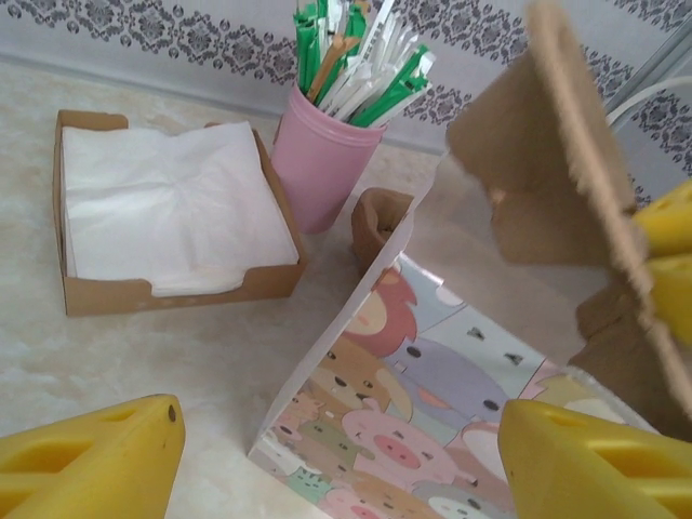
- How far away does the surface at (546, 250) sit from the point where this was shot?
(A) 15.1 cm
(B) 9.1 cm
- (A) 15.1 cm
- Let me know the depth of the surface at (36, 175).
(A) 84.2 cm
(B) 42.5 cm
- (B) 42.5 cm
- Depth check: which is nearer the camera, the surface at (282, 415) or the surface at (26, 196)?
(A) the surface at (26, 196)
(B) the surface at (282, 415)
- (B) the surface at (282, 415)
- In terms of distance from the camera, by what margin does the surface at (669, 92) exceed the surface at (674, 444)?
(A) 67.2 cm
(B) 104.3 cm
- (A) 67.2 cm
- Depth of the surface at (256, 285) from the viewer?
(A) 41.1 cm
(B) 21.6 cm
- (A) 41.1 cm
